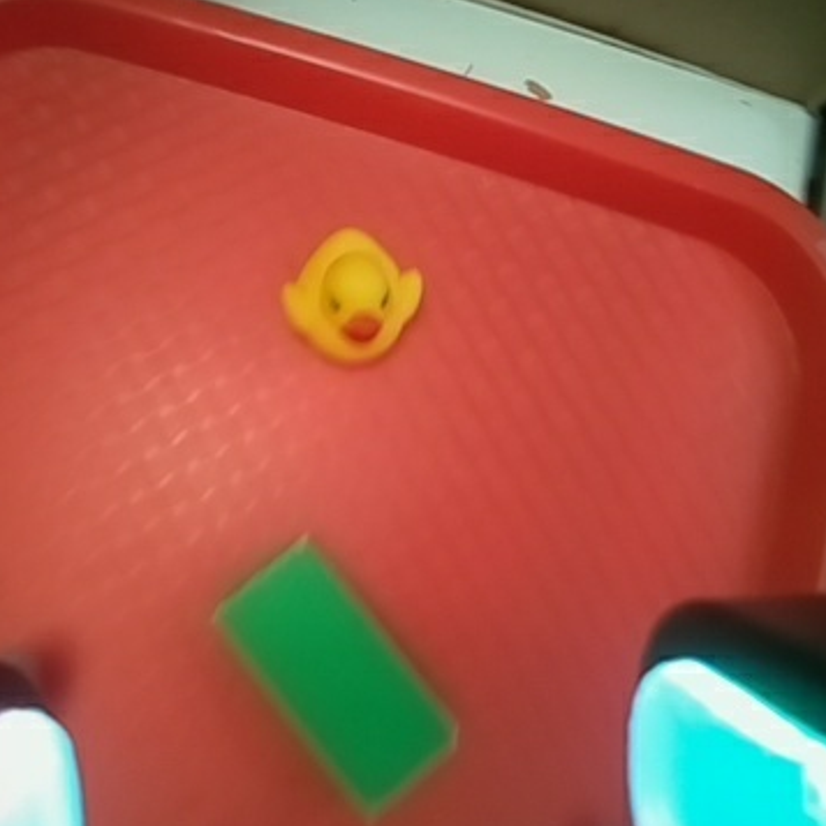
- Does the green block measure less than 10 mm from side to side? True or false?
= False.
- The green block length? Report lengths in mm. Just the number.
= 66
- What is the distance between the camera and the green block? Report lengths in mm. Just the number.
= 191
